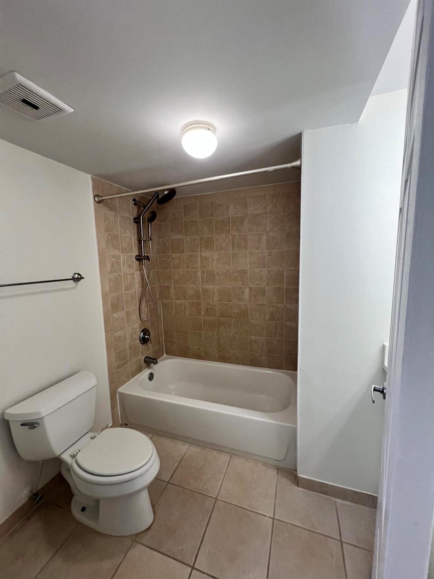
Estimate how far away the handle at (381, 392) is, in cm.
81.9
